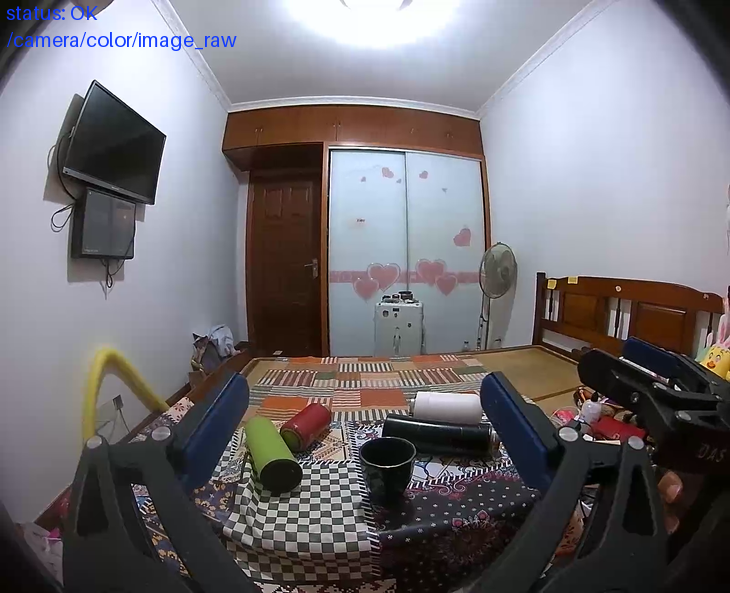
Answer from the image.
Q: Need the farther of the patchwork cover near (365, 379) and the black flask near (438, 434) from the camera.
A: The patchwork cover.
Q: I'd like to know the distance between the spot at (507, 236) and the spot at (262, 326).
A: Approximately 265.8 centimetres.
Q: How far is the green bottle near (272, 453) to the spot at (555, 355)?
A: Approximately 178.0 centimetres.
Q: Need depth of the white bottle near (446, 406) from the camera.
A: Approximately 47.4 centimetres.
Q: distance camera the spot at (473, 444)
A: Approximately 38.7 centimetres.
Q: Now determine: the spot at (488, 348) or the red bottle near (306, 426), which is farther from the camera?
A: The spot at (488, 348).
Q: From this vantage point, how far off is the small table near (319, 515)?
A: Approximately 28.0 centimetres.
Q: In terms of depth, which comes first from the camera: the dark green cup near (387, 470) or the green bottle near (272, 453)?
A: The dark green cup.
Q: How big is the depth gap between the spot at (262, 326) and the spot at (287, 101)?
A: Approximately 83.5 centimetres.
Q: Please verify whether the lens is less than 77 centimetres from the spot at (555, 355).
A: No.
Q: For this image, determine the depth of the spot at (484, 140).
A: Approximately 239.7 centimetres.
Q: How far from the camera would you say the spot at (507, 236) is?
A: Approximately 221.3 centimetres.
